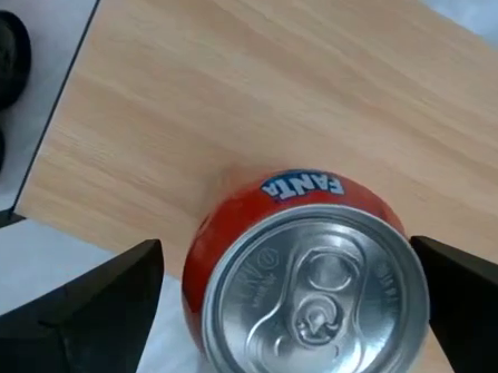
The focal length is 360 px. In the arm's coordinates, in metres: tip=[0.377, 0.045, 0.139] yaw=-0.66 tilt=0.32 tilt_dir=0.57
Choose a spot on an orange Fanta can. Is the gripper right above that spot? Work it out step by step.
Orange Fanta can: pixel (306, 300)
Spot straight below the gripper: (285, 260)
Error right in the picture: about 0.001 m
Error up in the picture: about -0.004 m
Picture right, in the arm's axes = (cos(yaw), sin(yaw)) = (cos(-0.66), sin(-0.66)) = (0.790, -0.613)
Picture up, in the arm's axes = (-sin(yaw), cos(yaw)) = (0.613, 0.790)
Move = error right * picture right + error up * picture up = 0.001 * (0.790, -0.613) + (-0.004) * (0.613, 0.790) = (-0.002, -0.004) m
New position = tip + move = (0.377, 0.045) + (-0.002, -0.004) = (0.375, 0.041) m
Length of the move = sqrt((-0.002)^2 + (-0.004)^2) = 0.004 m
Lined up (within 0.02 m)? 0.004 < 0.02, so yes
